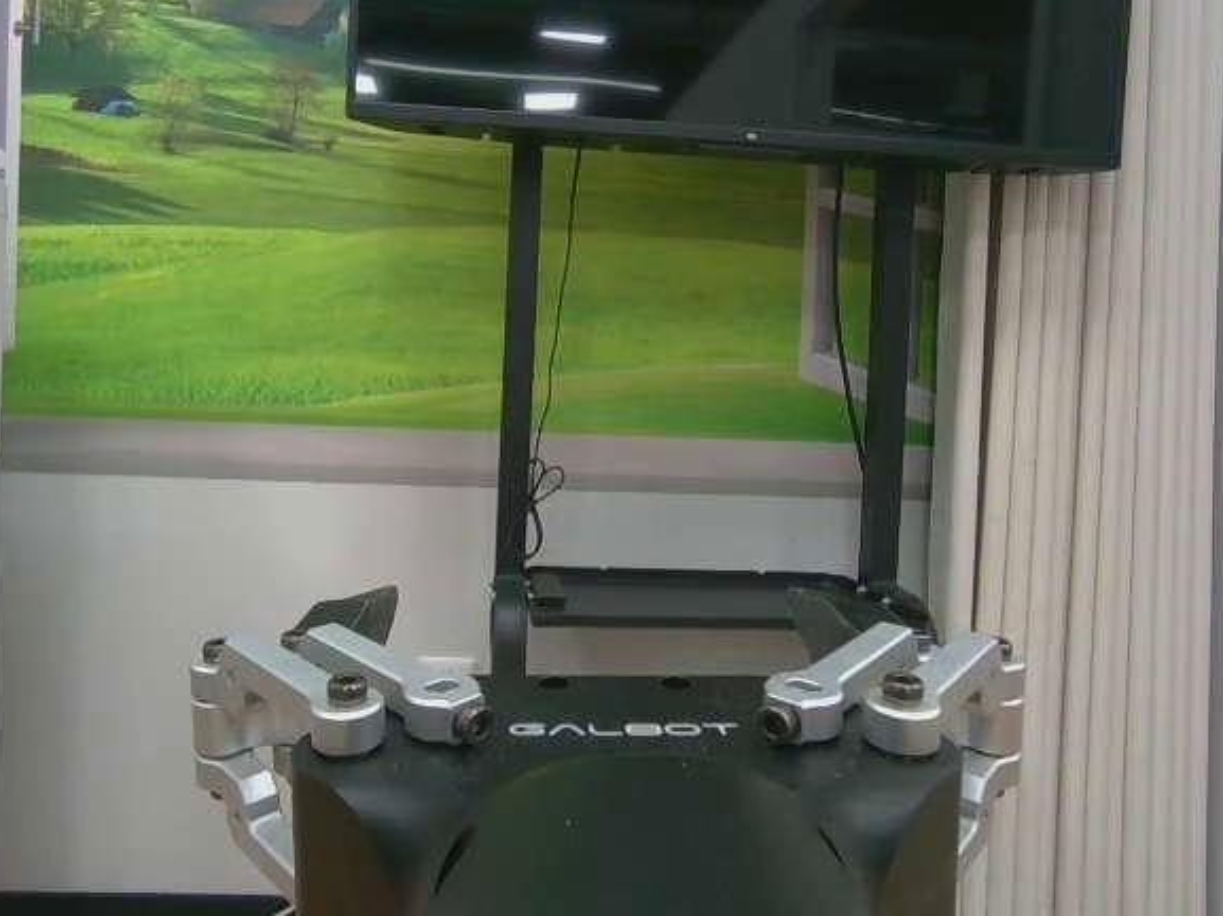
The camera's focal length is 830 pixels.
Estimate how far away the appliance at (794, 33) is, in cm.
101.4
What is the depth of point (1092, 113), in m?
1.03
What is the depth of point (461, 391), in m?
1.23
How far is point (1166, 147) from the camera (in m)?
1.12
